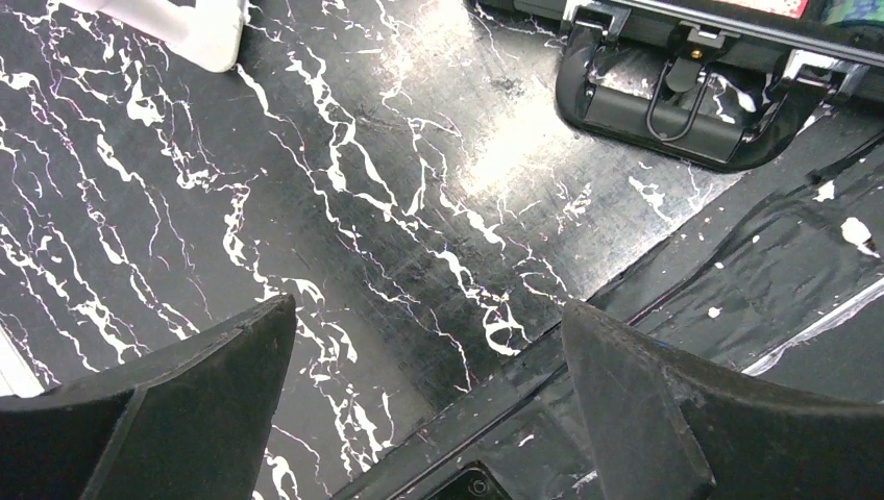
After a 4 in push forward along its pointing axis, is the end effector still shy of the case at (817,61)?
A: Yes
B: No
A: Yes
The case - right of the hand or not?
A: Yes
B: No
A: Yes
